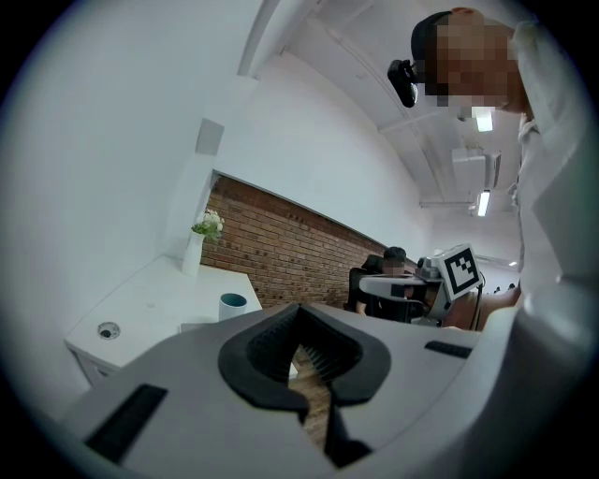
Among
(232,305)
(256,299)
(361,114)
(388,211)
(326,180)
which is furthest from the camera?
(388,211)

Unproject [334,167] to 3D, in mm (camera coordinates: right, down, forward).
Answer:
(367, -703, 1285)

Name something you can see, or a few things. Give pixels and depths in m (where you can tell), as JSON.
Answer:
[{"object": "cup", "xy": [232, 304]}, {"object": "white vase", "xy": [194, 254], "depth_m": 0.637}]

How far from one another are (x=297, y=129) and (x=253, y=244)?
1072mm

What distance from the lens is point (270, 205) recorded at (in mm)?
1187

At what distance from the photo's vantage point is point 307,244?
1.419 meters

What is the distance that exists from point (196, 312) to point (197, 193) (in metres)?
0.699

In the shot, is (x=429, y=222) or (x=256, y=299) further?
(x=429, y=222)

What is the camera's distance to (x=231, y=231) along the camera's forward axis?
106.6cm

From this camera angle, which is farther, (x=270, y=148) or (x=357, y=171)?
(x=357, y=171)

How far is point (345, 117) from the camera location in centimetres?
127.6

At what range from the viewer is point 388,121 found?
4.584 ft

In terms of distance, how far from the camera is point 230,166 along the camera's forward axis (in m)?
0.863

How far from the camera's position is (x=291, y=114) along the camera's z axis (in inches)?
39.02

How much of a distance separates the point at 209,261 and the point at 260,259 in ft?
1.403

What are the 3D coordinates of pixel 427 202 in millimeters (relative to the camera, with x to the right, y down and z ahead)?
(2968, -833, 2506)

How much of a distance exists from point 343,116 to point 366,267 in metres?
1.696

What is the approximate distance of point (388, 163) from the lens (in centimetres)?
175.2
